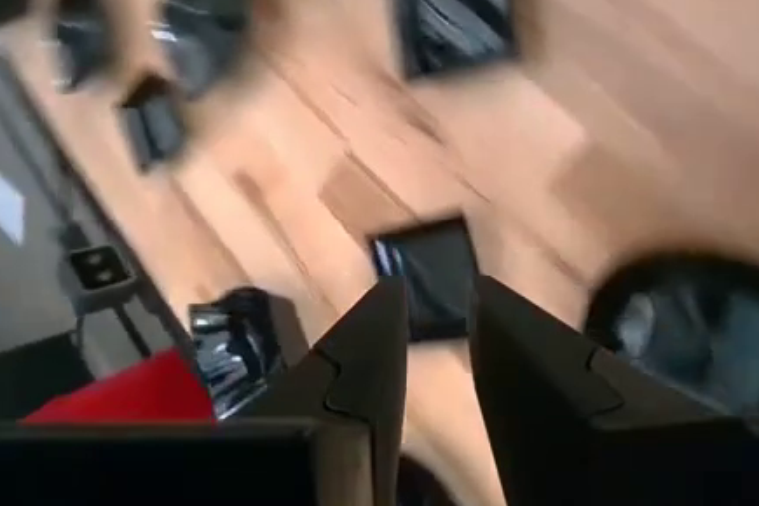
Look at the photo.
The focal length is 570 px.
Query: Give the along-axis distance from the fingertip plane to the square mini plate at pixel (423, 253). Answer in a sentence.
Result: The forward offset of the square mini plate at pixel (423, 253) from the gripper's fingertips along the gripper's axis is 6.5 in.
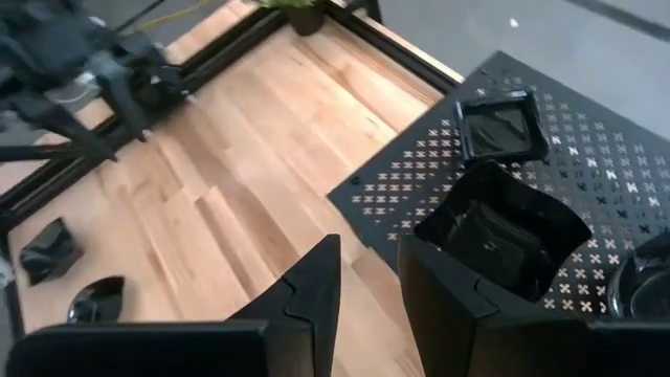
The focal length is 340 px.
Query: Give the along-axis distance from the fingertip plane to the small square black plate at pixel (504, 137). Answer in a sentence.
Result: The forward offset of the small square black plate at pixel (504, 137) from the gripper's fingertips along the gripper's axis is 7.2 in.
